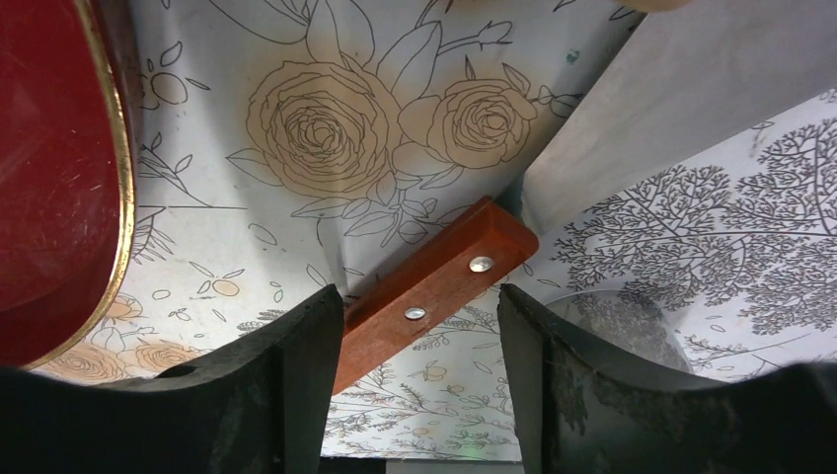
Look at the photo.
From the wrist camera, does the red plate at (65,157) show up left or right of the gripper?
Left
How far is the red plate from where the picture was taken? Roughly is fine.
Approximately 0.11 m
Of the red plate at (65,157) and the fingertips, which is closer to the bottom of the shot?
The fingertips
